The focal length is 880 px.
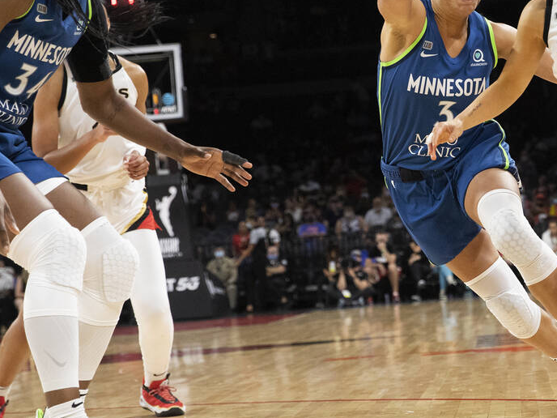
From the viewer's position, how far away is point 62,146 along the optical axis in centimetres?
454

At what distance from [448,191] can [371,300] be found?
11.5 meters

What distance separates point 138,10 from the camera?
13.6ft

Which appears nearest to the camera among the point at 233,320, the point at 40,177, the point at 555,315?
the point at 40,177

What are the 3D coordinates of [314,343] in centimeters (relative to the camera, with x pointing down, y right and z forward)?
(125, 34, 821)

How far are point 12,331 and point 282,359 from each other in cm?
310

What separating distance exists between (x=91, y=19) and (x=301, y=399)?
7.71ft

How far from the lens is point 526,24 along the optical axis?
11.3 feet

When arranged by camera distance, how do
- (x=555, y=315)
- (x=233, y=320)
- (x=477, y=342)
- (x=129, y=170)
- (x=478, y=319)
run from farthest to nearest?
(x=233, y=320) > (x=478, y=319) > (x=477, y=342) > (x=129, y=170) > (x=555, y=315)

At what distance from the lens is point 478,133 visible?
13.0 feet

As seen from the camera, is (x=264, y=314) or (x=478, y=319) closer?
(x=478, y=319)

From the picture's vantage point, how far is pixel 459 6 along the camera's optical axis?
395cm

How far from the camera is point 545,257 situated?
11.9ft

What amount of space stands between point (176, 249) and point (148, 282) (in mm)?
8612

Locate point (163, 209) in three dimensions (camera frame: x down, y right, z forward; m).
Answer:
(0.00, -1.65, 12.90)

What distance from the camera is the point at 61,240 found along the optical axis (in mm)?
2645

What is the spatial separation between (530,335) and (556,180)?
50.1 ft

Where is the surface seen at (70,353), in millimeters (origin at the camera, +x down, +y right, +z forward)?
(417, -599, 2619)

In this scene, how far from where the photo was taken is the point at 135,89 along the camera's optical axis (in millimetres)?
4810

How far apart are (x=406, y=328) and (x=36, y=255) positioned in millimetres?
6789

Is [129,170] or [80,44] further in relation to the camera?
[129,170]

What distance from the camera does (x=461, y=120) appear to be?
3.39m
